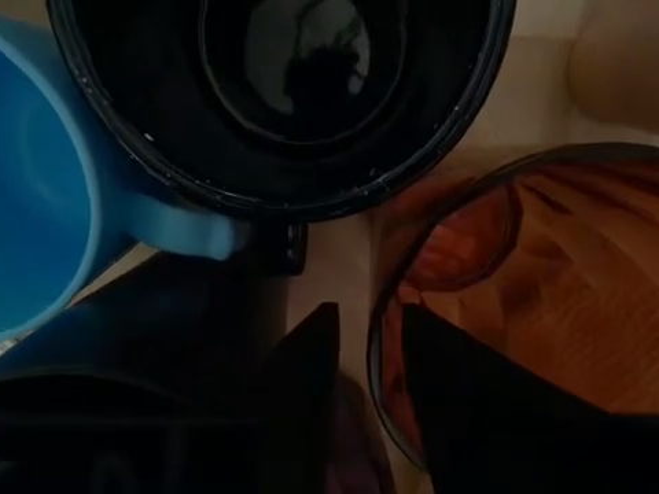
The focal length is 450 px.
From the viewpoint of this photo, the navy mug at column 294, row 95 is 18.5 cm away.
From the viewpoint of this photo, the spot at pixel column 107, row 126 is 9.6 cm away.
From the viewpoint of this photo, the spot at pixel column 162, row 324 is 9.4 cm away.
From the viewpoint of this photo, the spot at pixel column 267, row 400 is 6.1 cm away.
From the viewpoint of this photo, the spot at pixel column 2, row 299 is 12.8 cm away.
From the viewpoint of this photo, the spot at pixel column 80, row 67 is 9.4 cm away.
